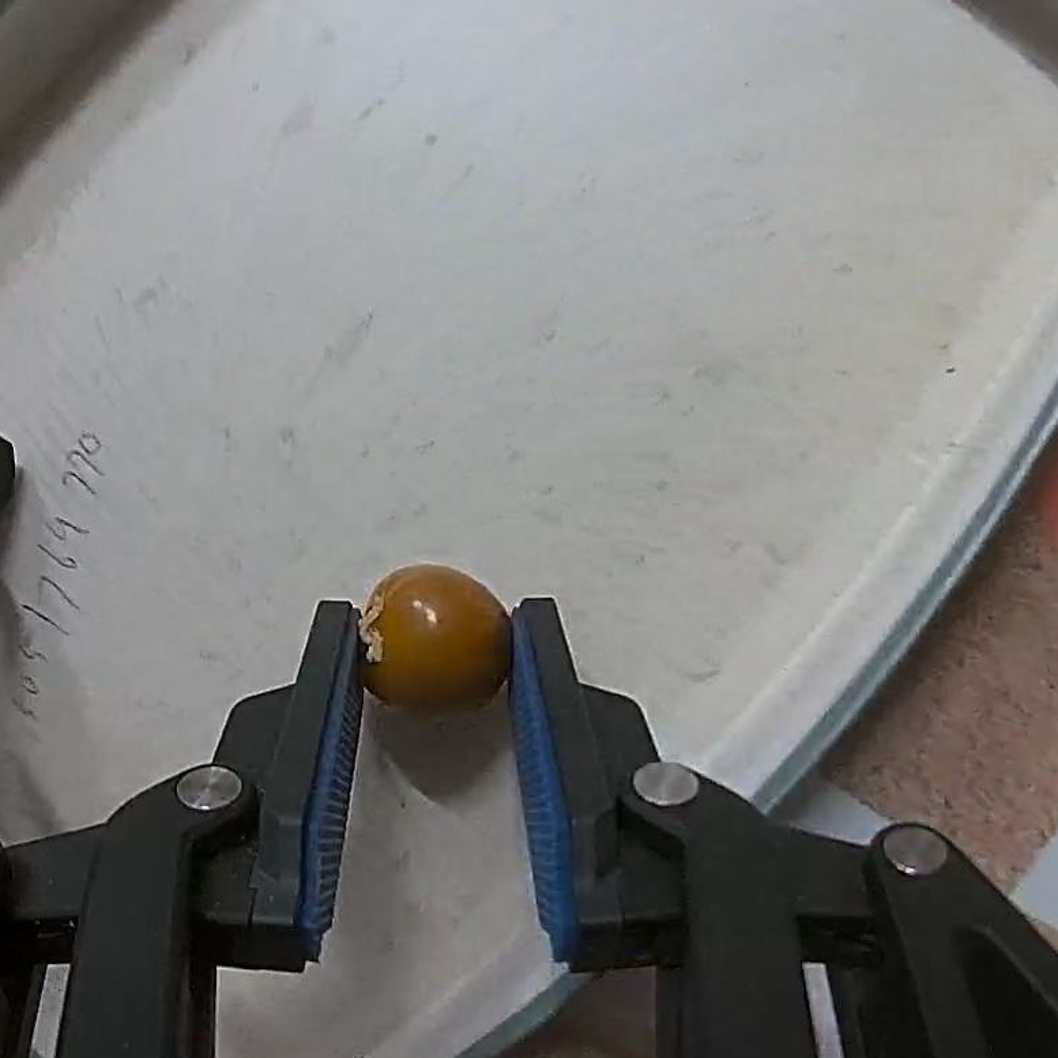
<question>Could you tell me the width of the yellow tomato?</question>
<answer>0.021 m.</answer>
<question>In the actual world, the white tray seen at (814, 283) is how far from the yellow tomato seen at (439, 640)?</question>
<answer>0.086 m.</answer>
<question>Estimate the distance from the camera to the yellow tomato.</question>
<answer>0.111 m.</answer>
